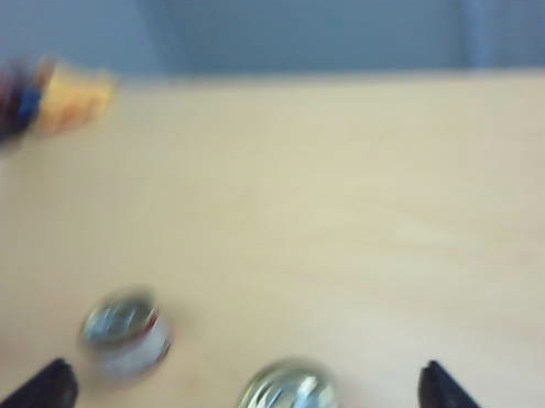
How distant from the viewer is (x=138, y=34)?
2.54 meters

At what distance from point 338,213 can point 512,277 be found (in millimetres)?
173

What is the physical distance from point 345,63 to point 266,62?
42.1 cm

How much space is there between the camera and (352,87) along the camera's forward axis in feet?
2.55

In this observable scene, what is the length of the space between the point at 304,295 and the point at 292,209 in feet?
0.44

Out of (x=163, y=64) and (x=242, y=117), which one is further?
(x=163, y=64)

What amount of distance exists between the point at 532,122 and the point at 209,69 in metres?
2.32

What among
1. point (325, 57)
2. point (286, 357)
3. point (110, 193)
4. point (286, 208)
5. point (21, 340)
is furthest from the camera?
point (325, 57)

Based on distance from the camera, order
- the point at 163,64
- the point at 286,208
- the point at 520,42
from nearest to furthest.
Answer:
1. the point at 286,208
2. the point at 520,42
3. the point at 163,64

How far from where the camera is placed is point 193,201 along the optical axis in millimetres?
583

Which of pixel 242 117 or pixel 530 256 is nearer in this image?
pixel 530 256

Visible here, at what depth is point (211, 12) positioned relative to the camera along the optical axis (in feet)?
8.04

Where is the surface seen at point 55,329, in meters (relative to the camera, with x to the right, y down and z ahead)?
(-0.184, 0.107, 0.443)

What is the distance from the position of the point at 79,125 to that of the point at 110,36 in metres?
1.65

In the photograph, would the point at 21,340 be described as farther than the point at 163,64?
No

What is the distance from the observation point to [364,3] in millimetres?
2053

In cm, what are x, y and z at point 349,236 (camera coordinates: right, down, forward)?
(6.9, 3.0, 44.9)

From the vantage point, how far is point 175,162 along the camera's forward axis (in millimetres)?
697

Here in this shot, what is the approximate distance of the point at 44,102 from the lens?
1.00 m

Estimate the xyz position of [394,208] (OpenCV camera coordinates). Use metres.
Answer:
(0.116, 0.004, 0.470)

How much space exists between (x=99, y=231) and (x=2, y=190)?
0.28 meters

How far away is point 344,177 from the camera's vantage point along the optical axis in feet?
1.78

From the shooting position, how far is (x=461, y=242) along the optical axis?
40.5 cm
